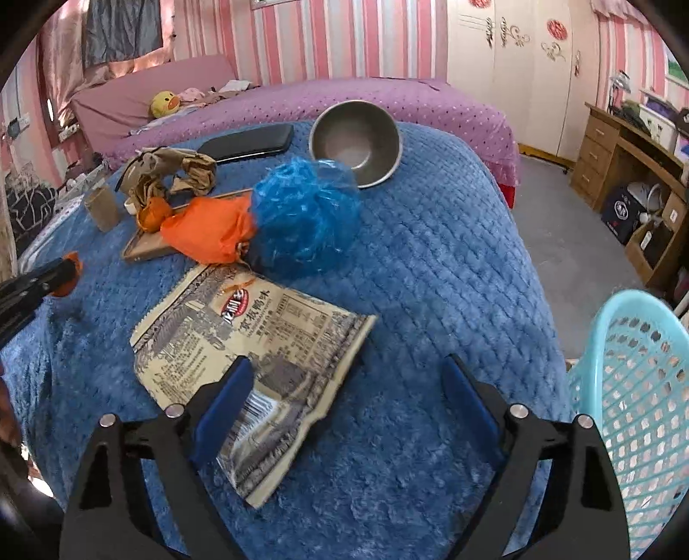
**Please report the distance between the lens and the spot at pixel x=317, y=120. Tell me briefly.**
The camera is 7 inches from the spot at pixel x=317, y=120.

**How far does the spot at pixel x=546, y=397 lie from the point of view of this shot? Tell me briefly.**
About 4 inches.

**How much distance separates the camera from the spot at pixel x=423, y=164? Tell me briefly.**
It's roughly 10 inches from the lens.

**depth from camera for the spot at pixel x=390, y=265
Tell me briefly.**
Maybe 6 inches.

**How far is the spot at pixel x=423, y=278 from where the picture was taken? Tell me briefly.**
Depth: 6 inches.

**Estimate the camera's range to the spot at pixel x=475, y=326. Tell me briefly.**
Depth: 5 inches.

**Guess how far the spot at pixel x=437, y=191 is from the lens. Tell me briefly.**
Depth: 8 inches.

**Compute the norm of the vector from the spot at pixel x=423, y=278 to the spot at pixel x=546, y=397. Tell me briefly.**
It's about 4 inches.

